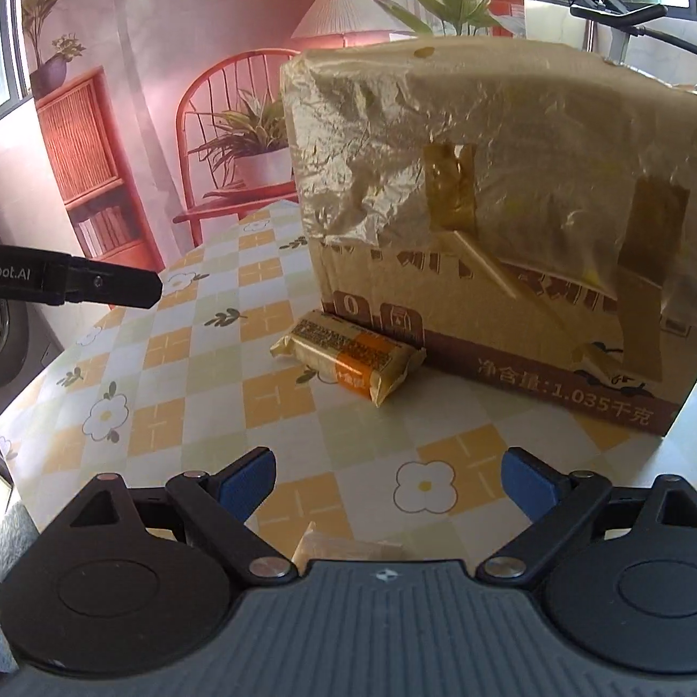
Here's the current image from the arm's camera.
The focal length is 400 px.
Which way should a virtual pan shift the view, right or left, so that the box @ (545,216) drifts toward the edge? Left
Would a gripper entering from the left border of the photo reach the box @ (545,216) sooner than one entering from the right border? No
